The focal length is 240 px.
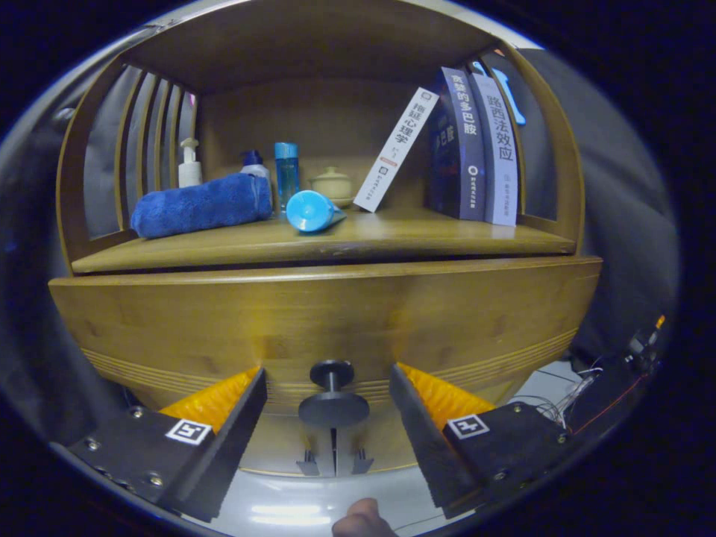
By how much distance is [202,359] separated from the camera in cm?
12.8

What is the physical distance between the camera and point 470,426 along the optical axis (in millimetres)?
65

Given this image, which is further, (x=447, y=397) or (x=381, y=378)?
(x=381, y=378)

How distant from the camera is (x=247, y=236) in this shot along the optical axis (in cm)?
17.7

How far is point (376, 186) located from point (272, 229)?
0.583 ft

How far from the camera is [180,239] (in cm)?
18.7

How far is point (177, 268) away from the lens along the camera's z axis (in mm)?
135

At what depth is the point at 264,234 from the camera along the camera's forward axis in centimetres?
17.9

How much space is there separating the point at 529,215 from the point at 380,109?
392mm

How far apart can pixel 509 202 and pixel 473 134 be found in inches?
4.18

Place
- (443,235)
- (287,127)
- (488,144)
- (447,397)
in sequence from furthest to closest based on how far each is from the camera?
1. (287,127)
2. (488,144)
3. (443,235)
4. (447,397)

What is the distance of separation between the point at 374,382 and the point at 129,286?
0.604 feet

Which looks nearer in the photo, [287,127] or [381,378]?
[381,378]

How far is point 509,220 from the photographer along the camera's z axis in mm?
249

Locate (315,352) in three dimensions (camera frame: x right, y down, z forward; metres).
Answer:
(-0.024, 0.057, 0.136)

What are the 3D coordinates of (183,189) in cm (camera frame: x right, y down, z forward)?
(-19.3, -10.8, 21.2)

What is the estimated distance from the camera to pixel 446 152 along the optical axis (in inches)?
11.87
